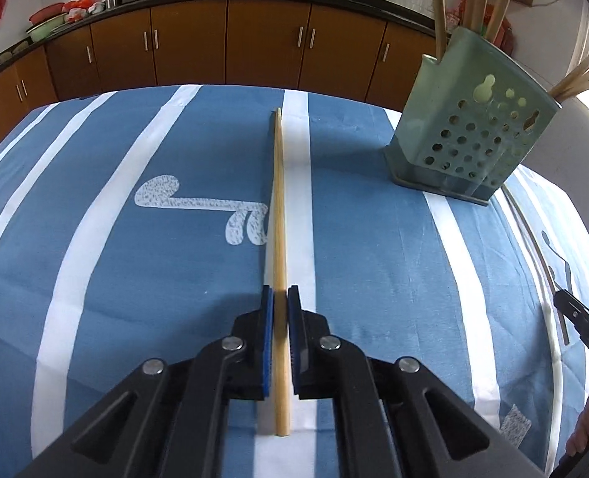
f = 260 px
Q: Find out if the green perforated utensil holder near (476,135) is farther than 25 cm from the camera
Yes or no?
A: no
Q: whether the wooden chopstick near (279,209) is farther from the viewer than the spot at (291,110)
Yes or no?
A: no
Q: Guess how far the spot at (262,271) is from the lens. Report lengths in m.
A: approx. 0.137 m
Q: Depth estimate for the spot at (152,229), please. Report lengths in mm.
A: approx. 139 mm
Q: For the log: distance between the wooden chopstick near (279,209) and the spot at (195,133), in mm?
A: approx. 114 mm
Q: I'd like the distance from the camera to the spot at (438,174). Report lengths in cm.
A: approx. 18.9 cm
